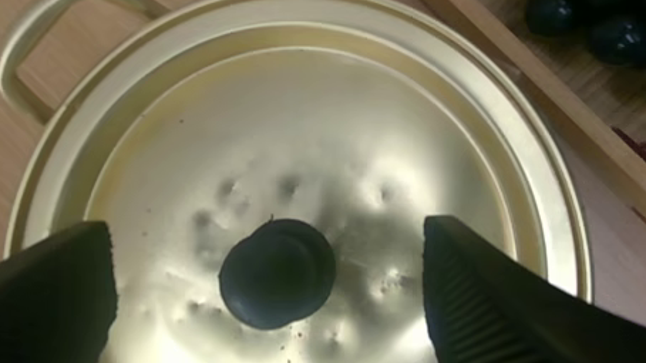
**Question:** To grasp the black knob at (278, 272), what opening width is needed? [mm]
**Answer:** 32 mm

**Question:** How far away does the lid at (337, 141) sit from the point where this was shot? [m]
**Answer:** 0.167 m

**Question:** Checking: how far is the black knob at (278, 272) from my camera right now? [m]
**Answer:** 0.135 m

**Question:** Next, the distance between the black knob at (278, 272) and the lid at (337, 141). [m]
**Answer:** 0.047 m

